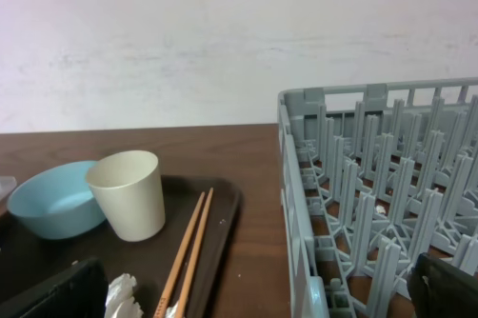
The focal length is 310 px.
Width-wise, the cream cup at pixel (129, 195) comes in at 6.3 centimeters.
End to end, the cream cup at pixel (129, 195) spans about 10.1 centimeters.
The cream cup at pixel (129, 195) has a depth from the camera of 30.4 centimeters.
